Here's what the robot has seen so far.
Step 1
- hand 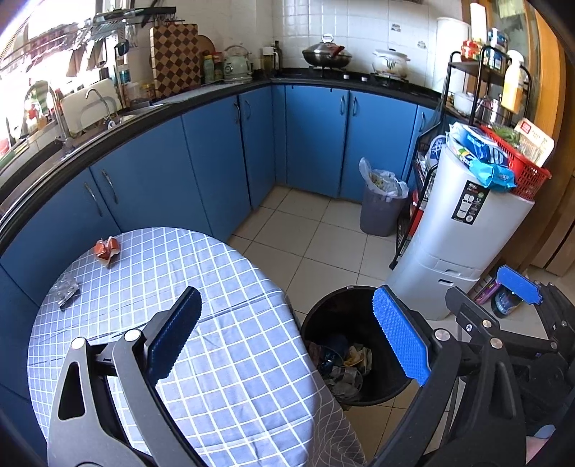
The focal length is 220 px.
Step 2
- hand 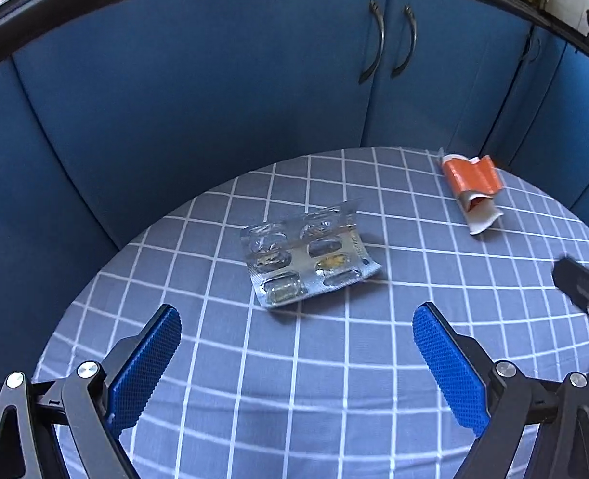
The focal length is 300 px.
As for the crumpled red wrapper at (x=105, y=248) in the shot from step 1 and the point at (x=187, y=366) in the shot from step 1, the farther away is the crumpled red wrapper at (x=105, y=248) in the shot from step 1.
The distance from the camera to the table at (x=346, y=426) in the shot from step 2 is thirteen centimetres.
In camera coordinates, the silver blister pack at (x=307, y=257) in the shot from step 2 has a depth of seventeen centimetres.
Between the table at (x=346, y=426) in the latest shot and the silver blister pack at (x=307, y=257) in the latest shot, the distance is ten centimetres.
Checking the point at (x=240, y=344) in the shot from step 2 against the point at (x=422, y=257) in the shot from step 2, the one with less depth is the point at (x=240, y=344) in the shot from step 2.
